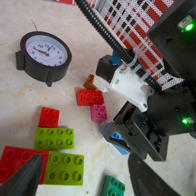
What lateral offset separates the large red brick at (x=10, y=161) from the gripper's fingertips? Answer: Left by 7.8 centimetres
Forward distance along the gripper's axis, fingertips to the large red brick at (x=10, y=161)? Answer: Approximately 1.3 centimetres
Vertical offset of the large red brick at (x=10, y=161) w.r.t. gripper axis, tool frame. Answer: Down by 2.2 centimetres
